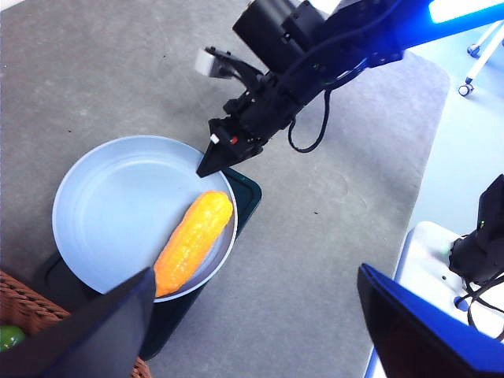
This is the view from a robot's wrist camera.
1. Ignoring left-right and up-down, how far ahead of the fingers along the approach axis is the corn at x=193, y=240? Use centimetres. Round it. Leave out the unit.
26
2. Ignoring left-right and up-down, how far ahead of the fingers along the approach axis is the plate at x=119, y=205? Use centimetres. Round it. Leave out the unit.
32
3. Please report the left/right offset of the corn at x=193, y=240 from the gripper. Use centimetres. Round it. Leave out the unit. Count right as positive.
-8
4. For alignment with the plate at x=119, y=205, is a rightward move of the end effector required? Reply YES or NO.
NO
